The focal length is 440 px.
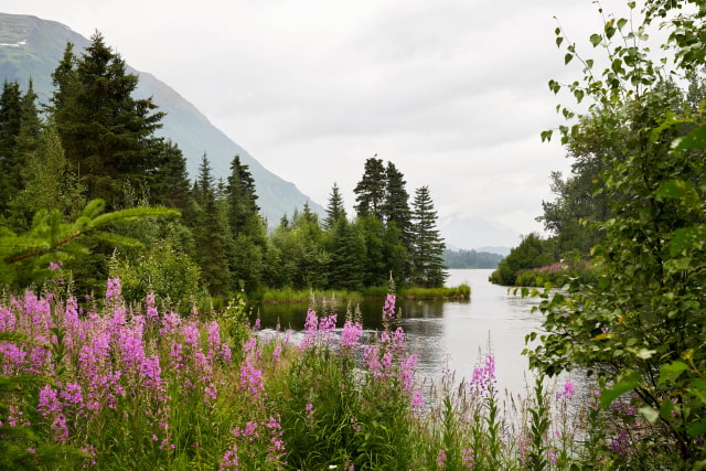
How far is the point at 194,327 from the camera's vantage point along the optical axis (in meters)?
6.27

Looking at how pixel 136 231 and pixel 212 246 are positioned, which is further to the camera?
pixel 212 246

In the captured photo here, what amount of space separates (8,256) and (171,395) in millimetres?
3341

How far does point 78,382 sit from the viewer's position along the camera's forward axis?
447 cm

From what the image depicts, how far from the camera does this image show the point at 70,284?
566cm

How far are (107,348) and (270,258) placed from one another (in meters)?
38.9

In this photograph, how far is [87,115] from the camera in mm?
23844

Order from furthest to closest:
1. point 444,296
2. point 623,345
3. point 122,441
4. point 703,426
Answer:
point 444,296 > point 122,441 > point 623,345 > point 703,426

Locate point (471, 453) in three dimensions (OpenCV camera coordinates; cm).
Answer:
(123, 226, 460)

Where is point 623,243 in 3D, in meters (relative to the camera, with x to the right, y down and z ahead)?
(1.89, 0.05, 3.11)

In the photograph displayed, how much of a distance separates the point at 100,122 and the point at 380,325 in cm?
1871

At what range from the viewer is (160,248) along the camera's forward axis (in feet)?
50.6

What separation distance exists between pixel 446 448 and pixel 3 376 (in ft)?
14.6

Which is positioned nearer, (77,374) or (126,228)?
(77,374)

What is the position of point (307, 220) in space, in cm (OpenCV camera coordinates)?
(-621, -210, 6034)

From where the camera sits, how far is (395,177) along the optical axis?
58.5m

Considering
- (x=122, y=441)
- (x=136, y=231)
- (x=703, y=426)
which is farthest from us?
(x=136, y=231)

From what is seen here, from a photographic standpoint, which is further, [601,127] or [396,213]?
[396,213]

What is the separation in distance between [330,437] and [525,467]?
2.10 m

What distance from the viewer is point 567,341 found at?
9.91 ft

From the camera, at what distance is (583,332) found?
3076 mm

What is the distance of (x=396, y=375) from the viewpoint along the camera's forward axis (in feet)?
16.9

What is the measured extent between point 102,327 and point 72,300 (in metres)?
1.71
